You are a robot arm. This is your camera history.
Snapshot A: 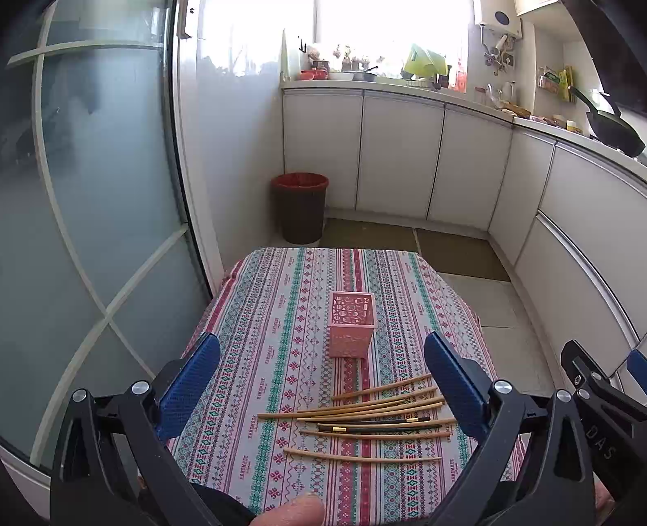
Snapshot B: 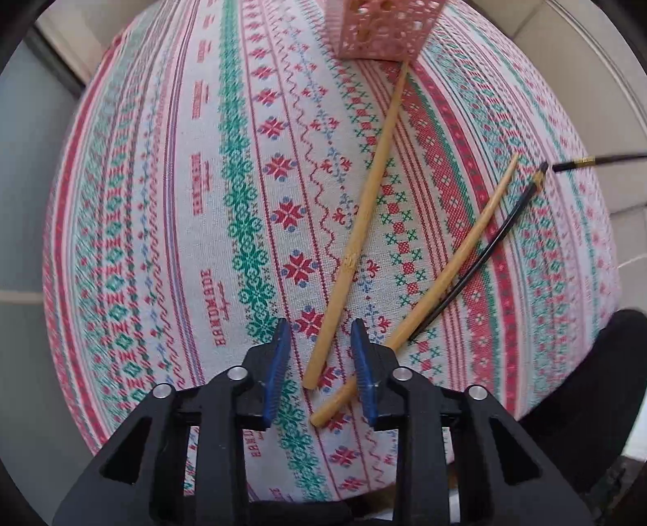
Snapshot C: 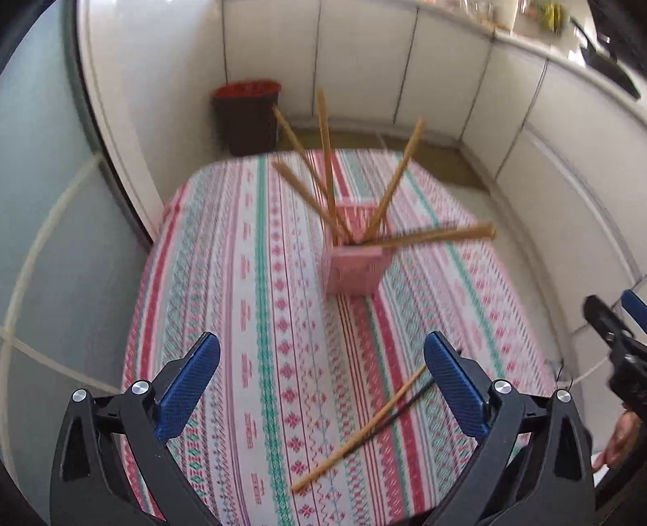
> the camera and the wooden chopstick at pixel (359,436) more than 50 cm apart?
nope
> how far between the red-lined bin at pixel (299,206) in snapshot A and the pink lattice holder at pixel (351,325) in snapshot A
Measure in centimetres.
83.4
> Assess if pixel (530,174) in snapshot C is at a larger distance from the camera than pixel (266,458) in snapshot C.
yep
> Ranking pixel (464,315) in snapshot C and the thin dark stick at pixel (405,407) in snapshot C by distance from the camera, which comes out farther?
pixel (464,315) in snapshot C
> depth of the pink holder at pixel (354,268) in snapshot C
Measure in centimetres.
27.2
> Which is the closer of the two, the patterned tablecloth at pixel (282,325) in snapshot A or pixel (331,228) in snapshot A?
patterned tablecloth at pixel (282,325) in snapshot A
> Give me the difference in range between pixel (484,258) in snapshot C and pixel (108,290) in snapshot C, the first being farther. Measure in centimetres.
13.8
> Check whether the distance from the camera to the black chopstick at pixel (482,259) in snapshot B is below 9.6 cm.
nope
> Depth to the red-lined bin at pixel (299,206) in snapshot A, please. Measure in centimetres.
112.4
